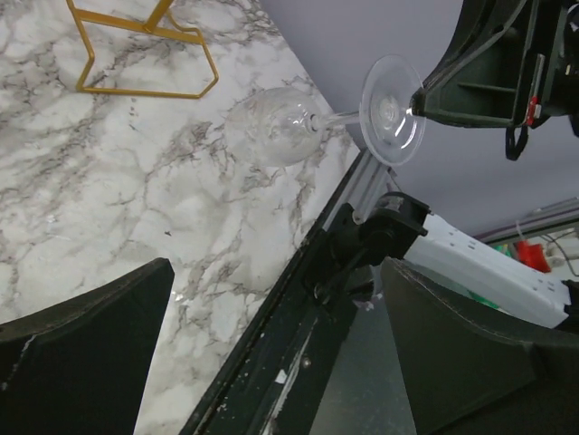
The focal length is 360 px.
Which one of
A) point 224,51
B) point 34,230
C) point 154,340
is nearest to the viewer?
point 154,340

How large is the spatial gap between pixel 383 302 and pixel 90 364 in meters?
0.57

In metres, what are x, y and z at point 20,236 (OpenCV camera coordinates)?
(-0.221, 0.012, 0.284)

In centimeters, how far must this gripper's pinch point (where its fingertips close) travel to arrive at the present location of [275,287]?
32.0

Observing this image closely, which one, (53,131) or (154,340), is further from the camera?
(53,131)

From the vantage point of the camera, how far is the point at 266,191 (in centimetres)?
50.1

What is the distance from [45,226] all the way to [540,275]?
0.56 metres

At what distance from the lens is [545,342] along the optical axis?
6.1cm

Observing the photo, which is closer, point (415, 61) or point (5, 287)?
point (5, 287)

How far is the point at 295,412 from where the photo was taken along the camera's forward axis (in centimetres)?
41.7

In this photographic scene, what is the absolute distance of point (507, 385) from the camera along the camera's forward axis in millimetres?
64

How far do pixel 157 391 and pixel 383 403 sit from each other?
35.6 centimetres

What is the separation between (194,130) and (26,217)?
0.21m

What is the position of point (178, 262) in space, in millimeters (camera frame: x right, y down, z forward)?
(-121, 43, 375)

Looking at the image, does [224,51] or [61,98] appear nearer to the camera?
[61,98]

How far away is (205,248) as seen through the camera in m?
0.40

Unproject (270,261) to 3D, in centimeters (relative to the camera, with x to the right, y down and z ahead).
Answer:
(-2.9, 5.2, 46.5)

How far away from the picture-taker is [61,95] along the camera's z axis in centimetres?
34.1

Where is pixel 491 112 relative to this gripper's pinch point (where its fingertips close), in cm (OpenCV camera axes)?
(15.5, -10.0, 11.2)

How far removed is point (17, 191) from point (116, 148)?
10.0cm

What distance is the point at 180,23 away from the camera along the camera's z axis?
0.48 meters

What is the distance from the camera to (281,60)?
24.88 inches

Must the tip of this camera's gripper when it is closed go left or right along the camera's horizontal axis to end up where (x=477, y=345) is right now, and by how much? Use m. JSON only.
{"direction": "right", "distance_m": 0.046}

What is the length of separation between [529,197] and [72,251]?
764 mm

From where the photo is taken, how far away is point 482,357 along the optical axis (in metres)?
0.07

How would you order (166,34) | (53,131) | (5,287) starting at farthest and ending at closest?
(166,34) > (53,131) > (5,287)

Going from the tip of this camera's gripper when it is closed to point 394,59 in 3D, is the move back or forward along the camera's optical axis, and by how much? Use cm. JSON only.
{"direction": "forward", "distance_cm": 7.0}
